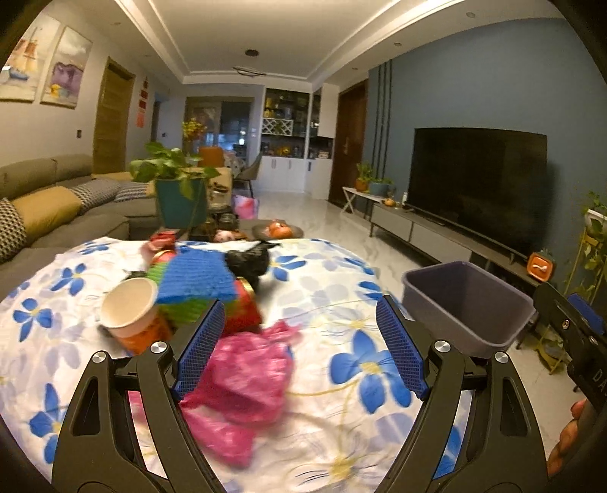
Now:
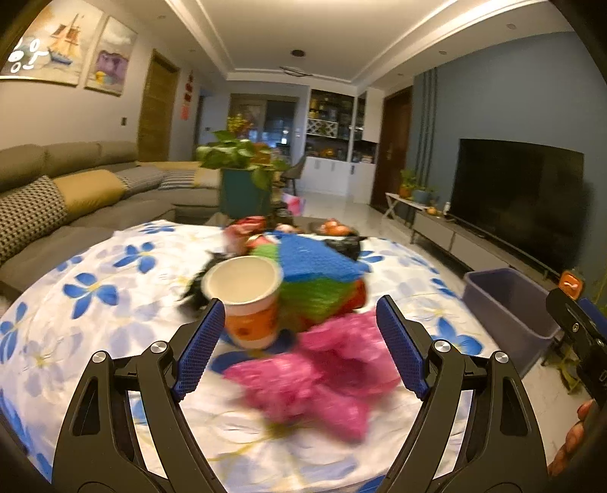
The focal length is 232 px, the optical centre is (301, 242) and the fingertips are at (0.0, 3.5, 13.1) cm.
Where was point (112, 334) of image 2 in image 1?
[47, 354]
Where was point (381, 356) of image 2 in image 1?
[250, 385]
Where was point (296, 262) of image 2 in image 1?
[172, 283]
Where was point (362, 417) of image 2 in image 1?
[245, 443]
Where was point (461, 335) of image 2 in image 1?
[382, 351]
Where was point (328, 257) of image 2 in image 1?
[209, 275]
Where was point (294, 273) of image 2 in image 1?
[167, 295]
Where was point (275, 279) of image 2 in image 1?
[149, 302]
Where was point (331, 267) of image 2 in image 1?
[206, 286]
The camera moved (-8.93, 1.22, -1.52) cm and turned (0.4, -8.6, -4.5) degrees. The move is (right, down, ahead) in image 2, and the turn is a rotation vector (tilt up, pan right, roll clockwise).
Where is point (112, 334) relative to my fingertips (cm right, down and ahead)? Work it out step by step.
Same point in image 1: (47, 354)
Lens distortion: too large to triangulate
Estimated depth: about 17.4 cm
Right of the camera: about -20.6 cm
Down from the camera: about 10.1 cm
Offset = (right, down, depth) - fingertips = (-20.6, 10.1, 17.4) - (0.0, 3.5, 13.1) = (-20.6, 6.6, 4.3) cm
Between the fingers? no
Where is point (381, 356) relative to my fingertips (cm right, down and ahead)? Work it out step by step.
Same point in image 1: (250, 385)
Lens distortion: too large to triangulate
Estimated depth: about 16.6 cm
Right of the camera: about 6.6 cm
Down from the camera: about 9.4 cm
Offset = (right, down, depth) - fingertips = (6.6, 9.4, 16.6) - (0.0, 3.5, 13.1) = (6.6, 5.9, 3.5) cm
Between the fingers? no
